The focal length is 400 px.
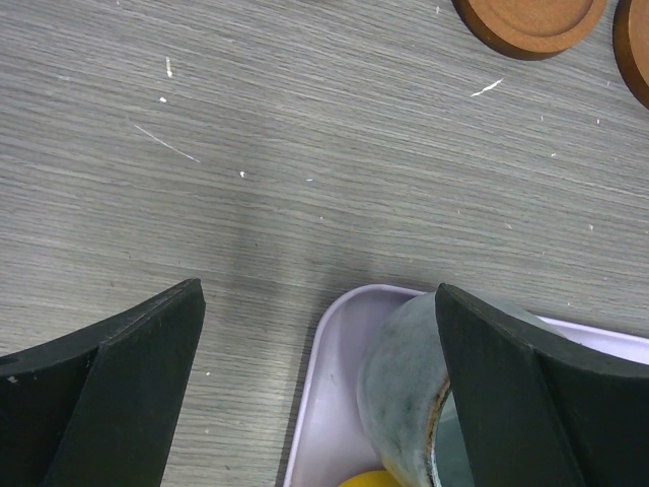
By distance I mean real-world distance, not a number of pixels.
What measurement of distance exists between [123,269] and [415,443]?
6.27 inches

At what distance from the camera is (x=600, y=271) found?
10.19 inches

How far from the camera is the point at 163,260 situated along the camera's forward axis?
20.6 centimetres

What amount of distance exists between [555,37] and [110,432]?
0.297 metres

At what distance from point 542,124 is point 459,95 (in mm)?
59

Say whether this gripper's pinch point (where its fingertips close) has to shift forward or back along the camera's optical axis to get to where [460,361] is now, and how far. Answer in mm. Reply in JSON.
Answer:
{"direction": "back", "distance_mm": 27}

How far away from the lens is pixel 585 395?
65 millimetres

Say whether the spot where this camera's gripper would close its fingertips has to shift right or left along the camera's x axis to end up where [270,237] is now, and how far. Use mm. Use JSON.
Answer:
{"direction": "left", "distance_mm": 28}

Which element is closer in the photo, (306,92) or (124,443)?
(124,443)

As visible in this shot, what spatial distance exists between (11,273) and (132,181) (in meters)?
0.072

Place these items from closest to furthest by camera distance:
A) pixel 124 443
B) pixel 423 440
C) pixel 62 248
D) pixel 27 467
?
pixel 27 467, pixel 124 443, pixel 423 440, pixel 62 248

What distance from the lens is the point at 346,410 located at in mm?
221

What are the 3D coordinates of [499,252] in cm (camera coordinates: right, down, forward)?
(10.7, 0.4, 24.4)

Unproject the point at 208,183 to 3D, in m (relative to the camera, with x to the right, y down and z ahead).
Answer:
(-0.062, -0.033, 0.211)

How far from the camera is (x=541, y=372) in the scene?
78 mm

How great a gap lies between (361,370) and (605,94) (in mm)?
243

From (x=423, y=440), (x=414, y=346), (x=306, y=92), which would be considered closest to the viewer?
(x=423, y=440)

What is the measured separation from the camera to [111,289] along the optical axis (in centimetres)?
20.0

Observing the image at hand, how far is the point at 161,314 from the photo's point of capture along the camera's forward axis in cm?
11.0

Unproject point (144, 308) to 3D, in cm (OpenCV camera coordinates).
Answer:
(-5.0, 1.8, 11.0)

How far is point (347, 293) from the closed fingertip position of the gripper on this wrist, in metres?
0.064

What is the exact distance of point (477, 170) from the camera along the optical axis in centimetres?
24.2

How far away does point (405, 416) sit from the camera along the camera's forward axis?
0.148m

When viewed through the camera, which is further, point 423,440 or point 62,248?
point 62,248

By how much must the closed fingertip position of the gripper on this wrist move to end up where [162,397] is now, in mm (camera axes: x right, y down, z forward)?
(-43, 26, -39)

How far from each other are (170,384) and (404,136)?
0.182 meters

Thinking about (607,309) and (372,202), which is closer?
(372,202)
